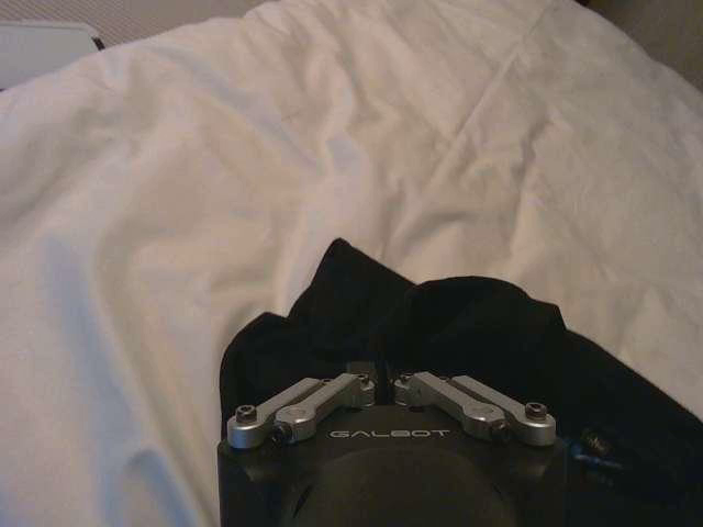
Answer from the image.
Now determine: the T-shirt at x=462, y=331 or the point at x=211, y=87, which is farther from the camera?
It would be the point at x=211, y=87.
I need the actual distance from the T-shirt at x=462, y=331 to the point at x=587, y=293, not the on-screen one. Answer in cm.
About 23.2 cm, straight-line.
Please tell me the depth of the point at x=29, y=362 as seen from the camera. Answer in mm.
Estimated at 211 mm.
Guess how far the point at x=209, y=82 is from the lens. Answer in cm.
About 37.4 cm from the camera.
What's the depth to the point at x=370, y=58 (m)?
I'd estimate 0.518 m.
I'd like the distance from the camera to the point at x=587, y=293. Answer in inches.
16.4 in.
